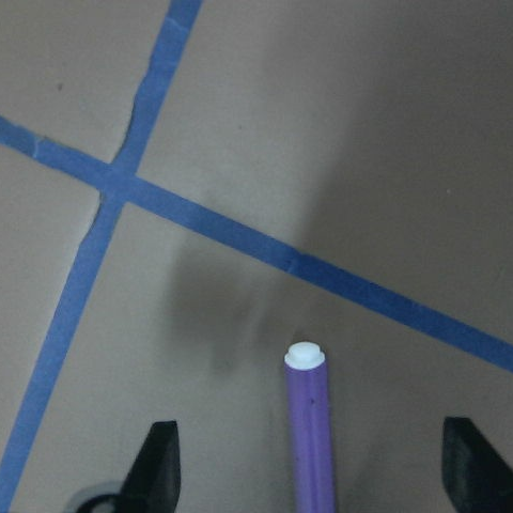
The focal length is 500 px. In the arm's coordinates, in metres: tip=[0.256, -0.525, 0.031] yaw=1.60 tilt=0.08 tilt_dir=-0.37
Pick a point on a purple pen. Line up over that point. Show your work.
Purple pen: pixel (306, 366)
Going straight down, the gripper lands at: (305, 400)
Gap right in the image ≈ 0.000 m
Gap up in the image ≈ 0.014 m
Image right, in the arm's axes = (cos(yaw), sin(yaw)) = (cos(1.60), sin(1.60)) = (-0.029, 1.000)
Image up, in the arm's axes = (-sin(yaw), cos(yaw)) = (-1.000, -0.029)
Move = gap right × image right + gap up × image up = 0.000 × (-0.029, 1.000) + 0.014 × (-1.000, -0.029) = (-0.014, 0.000) m
New position = tip + move = (0.256, -0.525) + (-0.014, 0.000) = (0.242, -0.525) m
Length of the move = √((-0.014)² + 0.000²) = 0.014 m
Lined up to begin with (within 0.02 m)? 0.014 < 0.02, so yes
